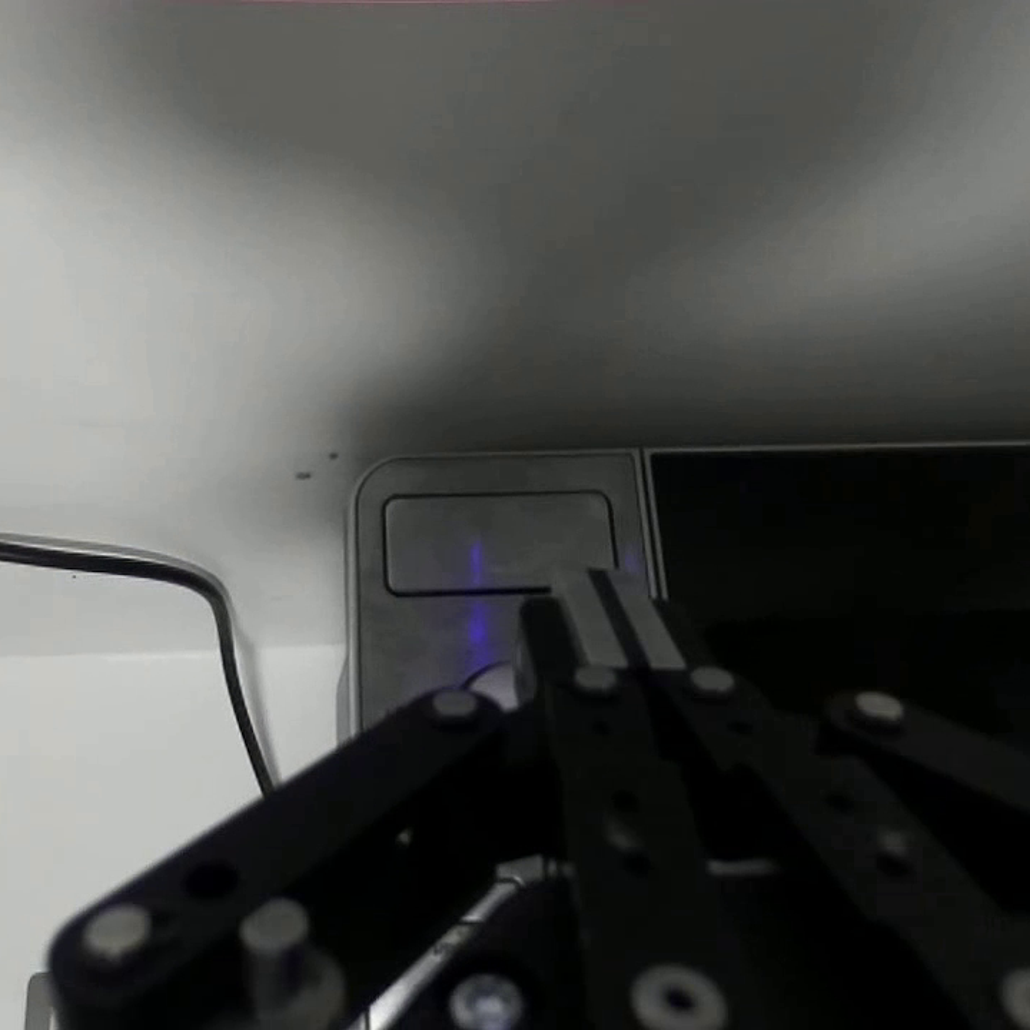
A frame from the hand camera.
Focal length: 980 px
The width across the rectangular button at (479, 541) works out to 0.026 meters.
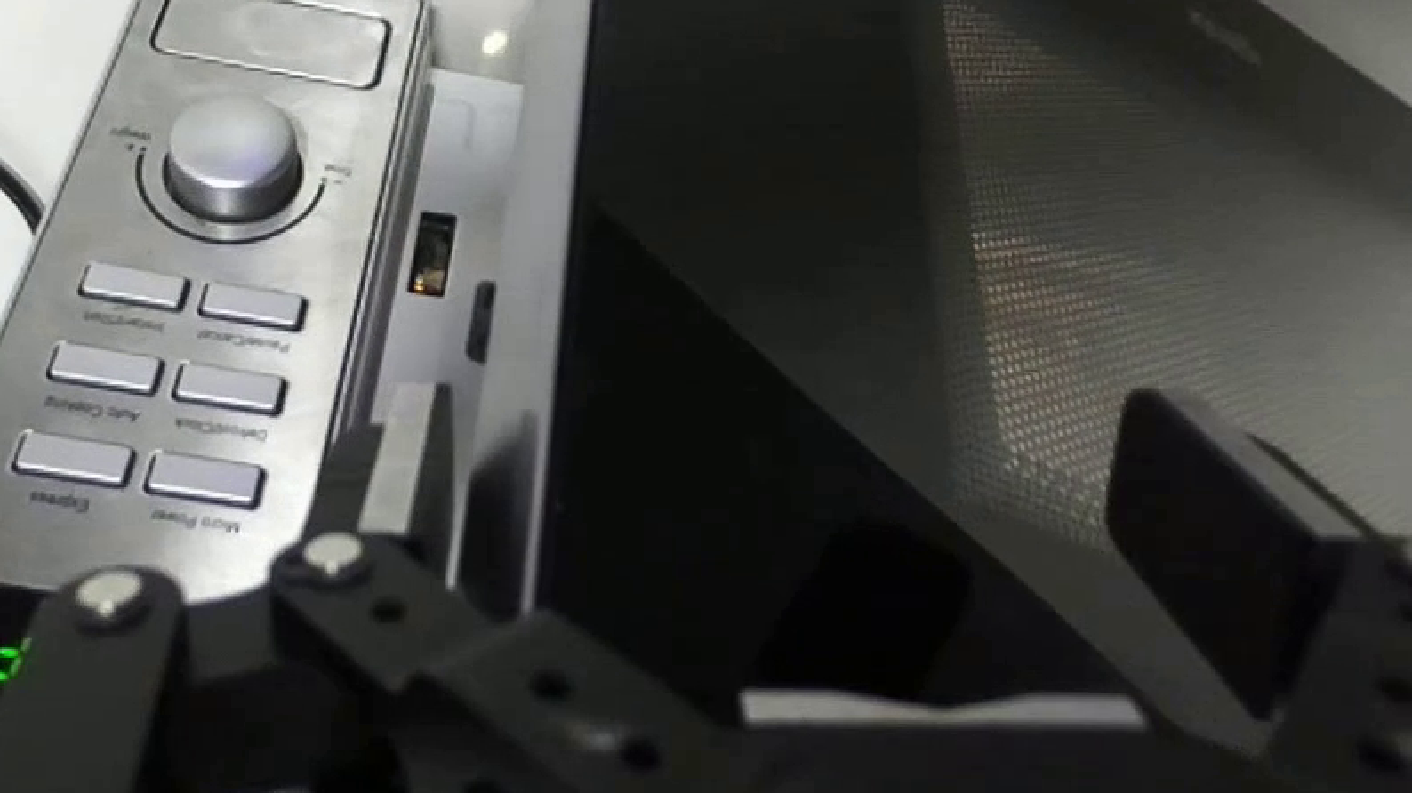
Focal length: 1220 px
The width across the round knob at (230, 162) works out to 0.031 meters.
